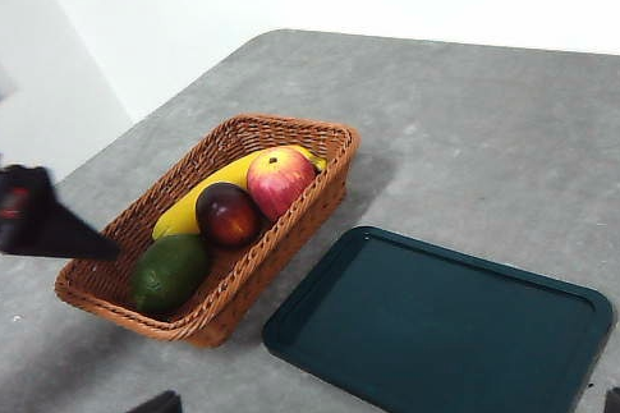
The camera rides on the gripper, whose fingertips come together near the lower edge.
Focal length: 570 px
| the avocado at pixel x=169, y=272 depth value | 519 mm. |
| the avocado at pixel x=169, y=272 left/right of gripper | Left. |
